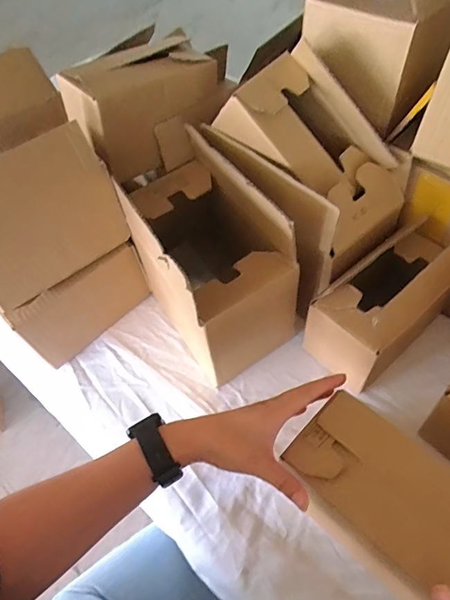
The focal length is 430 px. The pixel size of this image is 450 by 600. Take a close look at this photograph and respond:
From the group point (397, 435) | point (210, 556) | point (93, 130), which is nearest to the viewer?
point (397, 435)

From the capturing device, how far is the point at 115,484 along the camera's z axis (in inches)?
14.13

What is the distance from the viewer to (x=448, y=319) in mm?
601

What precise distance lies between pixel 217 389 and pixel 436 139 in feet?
1.25

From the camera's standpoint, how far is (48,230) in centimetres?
49.4

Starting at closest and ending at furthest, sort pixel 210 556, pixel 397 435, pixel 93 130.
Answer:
pixel 397 435 < pixel 210 556 < pixel 93 130

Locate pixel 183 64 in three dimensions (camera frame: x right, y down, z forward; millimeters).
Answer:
(-52, -296, 544)

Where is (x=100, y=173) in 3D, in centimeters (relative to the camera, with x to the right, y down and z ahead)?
(-14.3, -14.4, 49.3)

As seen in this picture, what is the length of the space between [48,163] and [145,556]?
1.623 ft

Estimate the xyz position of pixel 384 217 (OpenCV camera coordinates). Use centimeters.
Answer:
(18.7, -9.6, 50.6)

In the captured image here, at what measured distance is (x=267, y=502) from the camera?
48.8 centimetres

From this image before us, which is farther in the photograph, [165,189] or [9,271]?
[165,189]

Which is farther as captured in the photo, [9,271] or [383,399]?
[383,399]

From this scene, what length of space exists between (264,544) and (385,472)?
6.54 inches

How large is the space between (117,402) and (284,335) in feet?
0.79

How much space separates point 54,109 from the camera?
0.53 m

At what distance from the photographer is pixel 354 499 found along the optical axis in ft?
1.24

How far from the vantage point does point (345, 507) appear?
37.5 cm

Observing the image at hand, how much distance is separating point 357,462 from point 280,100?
37.3 centimetres

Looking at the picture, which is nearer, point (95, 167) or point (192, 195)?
point (95, 167)

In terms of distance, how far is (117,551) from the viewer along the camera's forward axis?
23.34 inches

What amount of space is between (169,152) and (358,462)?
17.48 inches

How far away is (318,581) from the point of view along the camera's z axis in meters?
0.44
